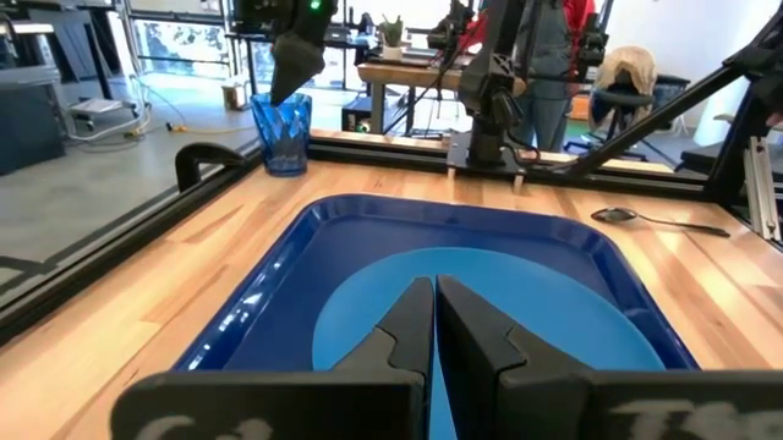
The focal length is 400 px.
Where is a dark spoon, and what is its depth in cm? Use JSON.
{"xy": [609, 214], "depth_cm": 55.2}
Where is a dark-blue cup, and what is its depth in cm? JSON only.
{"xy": [284, 120], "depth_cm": 57.5}
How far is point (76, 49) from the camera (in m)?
3.608
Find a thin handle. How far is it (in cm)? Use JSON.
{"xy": [702, 227], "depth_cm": 54.0}
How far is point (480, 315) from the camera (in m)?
0.079
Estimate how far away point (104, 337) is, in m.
0.304
